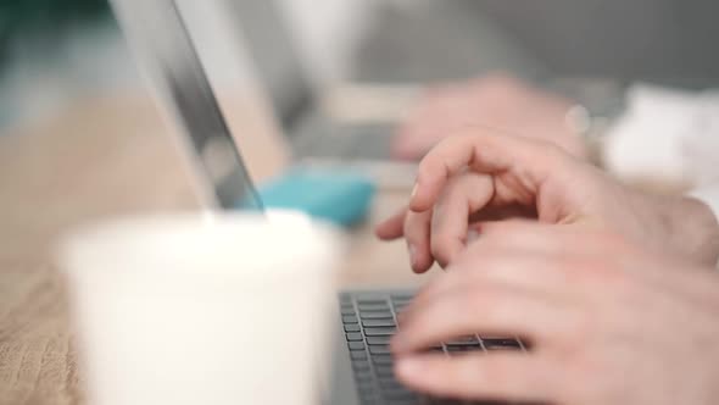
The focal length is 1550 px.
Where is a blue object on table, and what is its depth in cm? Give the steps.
Pixel: (321, 194)
Opposite edges: (258, 188), (371, 199)
Apparent size = √((371 - 258)² + (199 - 188)²) = 114 px
Physical size ≈ 9.0 cm
Distance from the camera = focal length × physical size / apparent size = 1550 × 9.0 / 114 = 122.4 cm
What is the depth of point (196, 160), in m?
1.200
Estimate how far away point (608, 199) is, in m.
0.961
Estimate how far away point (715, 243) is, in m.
1.028
